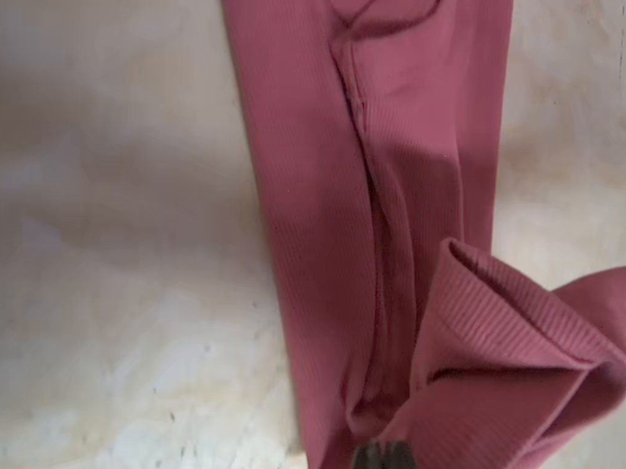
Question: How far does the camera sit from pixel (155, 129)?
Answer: 14.8 cm

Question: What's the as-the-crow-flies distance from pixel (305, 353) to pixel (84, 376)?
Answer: 7.5 cm

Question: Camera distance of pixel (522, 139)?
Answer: 25.3 cm

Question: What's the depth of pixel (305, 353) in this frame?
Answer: 17.4 cm

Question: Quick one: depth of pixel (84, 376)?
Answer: 14.2 cm

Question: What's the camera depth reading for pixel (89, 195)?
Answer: 14.1 cm

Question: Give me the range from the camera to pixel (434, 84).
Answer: 19.2 cm

